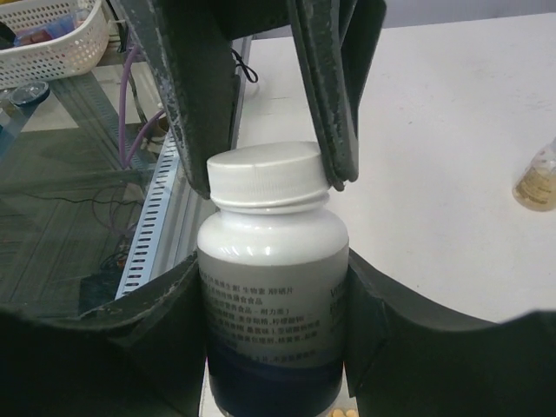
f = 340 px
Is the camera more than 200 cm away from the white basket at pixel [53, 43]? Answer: no
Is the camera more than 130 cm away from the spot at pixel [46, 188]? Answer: no
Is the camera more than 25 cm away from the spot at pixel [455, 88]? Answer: yes
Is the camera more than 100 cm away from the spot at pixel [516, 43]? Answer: no
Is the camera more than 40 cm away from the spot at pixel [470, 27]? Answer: yes
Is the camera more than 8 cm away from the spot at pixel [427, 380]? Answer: no
